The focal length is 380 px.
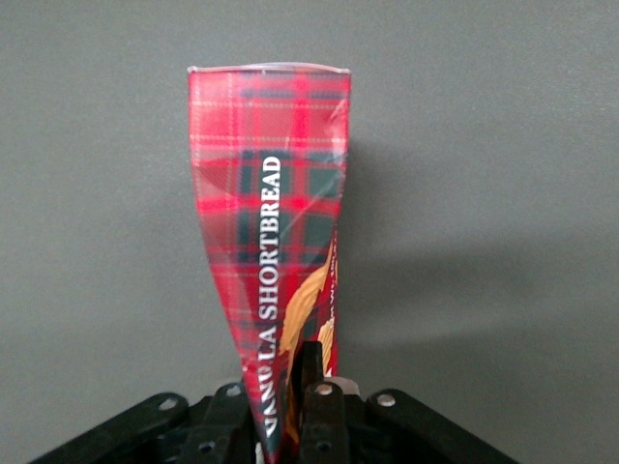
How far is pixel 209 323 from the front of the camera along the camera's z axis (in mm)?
206

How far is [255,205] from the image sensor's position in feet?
0.327

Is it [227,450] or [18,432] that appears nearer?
[227,450]

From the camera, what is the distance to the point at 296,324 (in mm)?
109

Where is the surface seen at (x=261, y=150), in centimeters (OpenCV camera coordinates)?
(-1.3, -2.3, 9.9)

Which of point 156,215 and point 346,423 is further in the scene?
point 156,215

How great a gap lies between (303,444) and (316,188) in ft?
0.205

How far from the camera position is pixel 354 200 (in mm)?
198

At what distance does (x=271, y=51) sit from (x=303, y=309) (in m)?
0.145

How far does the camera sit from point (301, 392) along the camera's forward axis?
0.123 metres

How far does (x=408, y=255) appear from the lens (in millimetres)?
199

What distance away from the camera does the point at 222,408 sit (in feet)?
0.354

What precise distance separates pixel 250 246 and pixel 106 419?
0.185m

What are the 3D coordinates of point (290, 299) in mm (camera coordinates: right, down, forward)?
(-6, 17, 104)

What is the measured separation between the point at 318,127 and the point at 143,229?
0.142 metres

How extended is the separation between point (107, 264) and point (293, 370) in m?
0.135

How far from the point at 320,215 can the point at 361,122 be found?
10.9 cm

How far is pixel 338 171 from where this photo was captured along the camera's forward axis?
101mm

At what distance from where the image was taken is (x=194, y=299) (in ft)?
0.674

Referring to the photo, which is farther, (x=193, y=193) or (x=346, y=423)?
(x=193, y=193)

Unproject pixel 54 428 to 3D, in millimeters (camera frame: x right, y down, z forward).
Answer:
(-150, 111, 217)
